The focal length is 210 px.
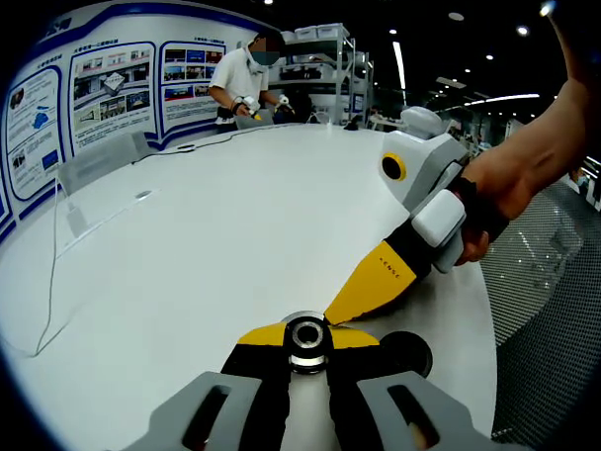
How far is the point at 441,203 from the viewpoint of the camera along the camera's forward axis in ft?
0.352

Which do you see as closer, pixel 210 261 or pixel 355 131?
pixel 210 261

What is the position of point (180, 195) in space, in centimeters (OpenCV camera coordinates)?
(-22.5, -5.7, 34.5)

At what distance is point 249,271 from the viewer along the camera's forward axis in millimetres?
189

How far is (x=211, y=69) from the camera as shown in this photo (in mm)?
1818

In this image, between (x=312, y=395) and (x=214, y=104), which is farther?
(x=214, y=104)

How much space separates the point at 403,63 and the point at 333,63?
303.9 cm

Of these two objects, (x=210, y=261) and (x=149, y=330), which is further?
(x=210, y=261)

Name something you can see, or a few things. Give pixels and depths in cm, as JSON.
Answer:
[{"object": "small metal wheel", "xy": [307, 339], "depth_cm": 11.4}]

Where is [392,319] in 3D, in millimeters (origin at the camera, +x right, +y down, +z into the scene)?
(73, 74, 142)

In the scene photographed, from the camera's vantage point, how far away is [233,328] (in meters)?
0.136

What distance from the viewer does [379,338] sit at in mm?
129

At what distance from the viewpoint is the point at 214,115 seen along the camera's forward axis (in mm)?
2183

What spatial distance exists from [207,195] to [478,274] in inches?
16.60

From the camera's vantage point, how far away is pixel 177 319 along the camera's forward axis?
13.6cm

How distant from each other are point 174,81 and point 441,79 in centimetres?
625.8

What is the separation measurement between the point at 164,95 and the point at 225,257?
229.7 centimetres

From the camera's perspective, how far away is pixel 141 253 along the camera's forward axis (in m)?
0.201
